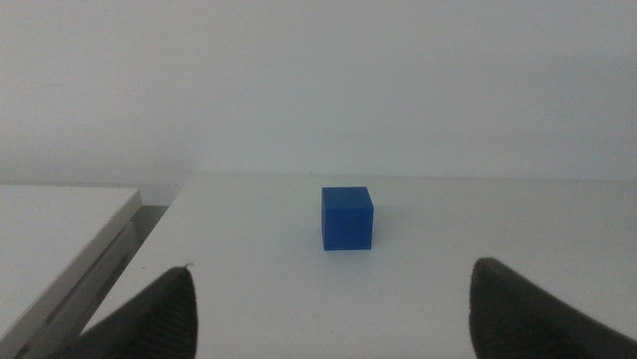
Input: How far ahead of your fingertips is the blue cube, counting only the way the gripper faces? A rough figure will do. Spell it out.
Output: thirty centimetres
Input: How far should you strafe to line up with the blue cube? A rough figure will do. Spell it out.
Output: right three centimetres
